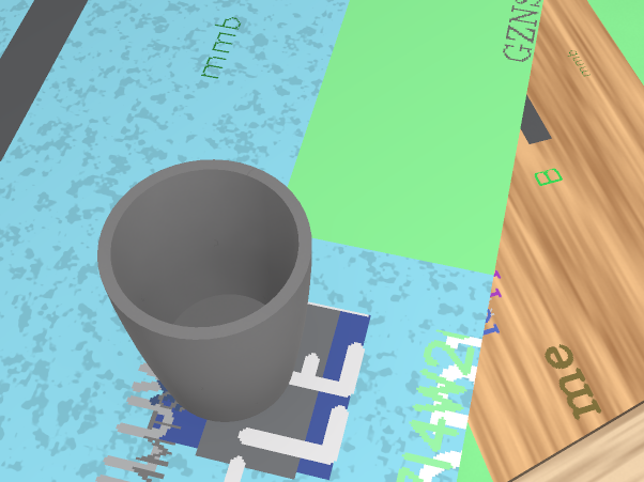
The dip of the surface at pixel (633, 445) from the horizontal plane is 0°.
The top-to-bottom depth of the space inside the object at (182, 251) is 0.05 meters.
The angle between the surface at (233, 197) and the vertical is 3°.
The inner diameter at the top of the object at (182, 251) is 0.04 meters.
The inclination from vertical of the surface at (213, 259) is 7°.
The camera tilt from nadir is 33°.
